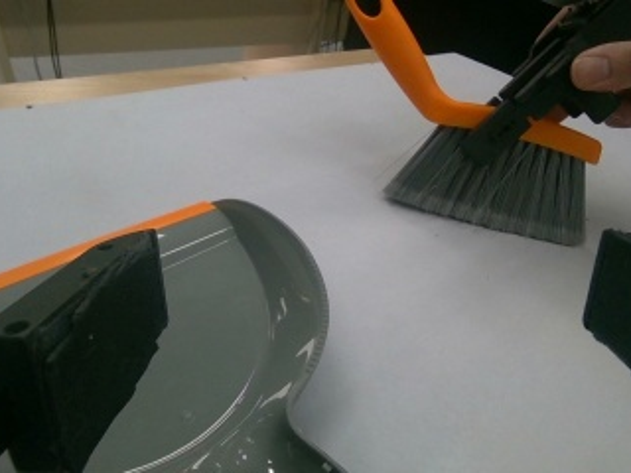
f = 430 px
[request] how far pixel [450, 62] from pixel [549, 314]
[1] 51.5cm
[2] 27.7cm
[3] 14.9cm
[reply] 1
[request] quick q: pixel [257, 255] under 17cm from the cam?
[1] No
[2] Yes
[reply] 1
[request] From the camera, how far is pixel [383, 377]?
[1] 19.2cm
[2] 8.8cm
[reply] 1
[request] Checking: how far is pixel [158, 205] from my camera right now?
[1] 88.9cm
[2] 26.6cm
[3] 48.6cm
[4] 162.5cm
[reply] 2
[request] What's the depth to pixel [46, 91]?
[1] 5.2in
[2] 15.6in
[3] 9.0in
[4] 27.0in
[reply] 2
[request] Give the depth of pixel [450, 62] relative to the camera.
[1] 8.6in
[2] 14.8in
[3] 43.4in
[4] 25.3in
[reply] 4
